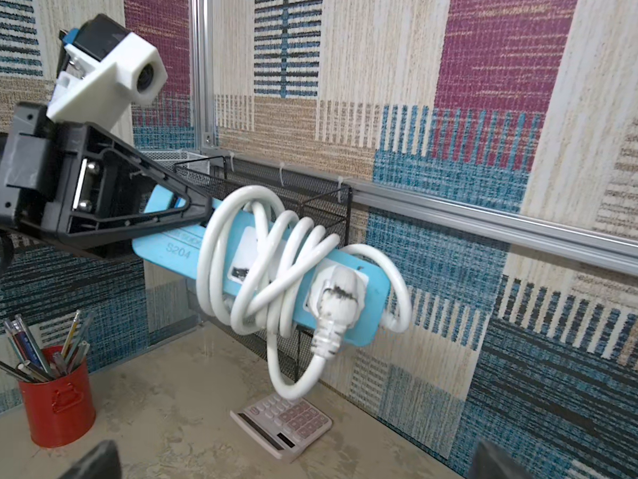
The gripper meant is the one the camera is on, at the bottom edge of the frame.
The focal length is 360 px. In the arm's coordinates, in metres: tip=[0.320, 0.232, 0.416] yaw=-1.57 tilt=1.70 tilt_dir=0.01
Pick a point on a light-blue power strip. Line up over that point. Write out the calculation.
Light-blue power strip: pixel (169, 249)
Going straight down, the gripper lands: below the image
Offset right in the image ≈ -0.082 m
Offset up in the image ≈ 0.139 m
Image right, in the arm's axes = (cos(yaw), sin(yaw)) = (cos(-1.57), sin(-1.57)) = (0.001, -1.000)
Image up, in the arm's axes = (-sin(yaw), cos(yaw)) = (1.000, 0.001)
Move = offset right * image right + offset up * image up = -0.082 * (0.001, -1.000) + 0.139 * (1.000, 0.001) = (0.139, 0.082) m
Goal = tip + move = (0.320, 0.232) + (0.139, 0.082) = (0.459, 0.314) m
Length of the move = sqrt(0.139^2 + 0.082^2) = 0.161 m
Lined up before moving (within 0.02 m)? 0.161 >= 0.02, so no
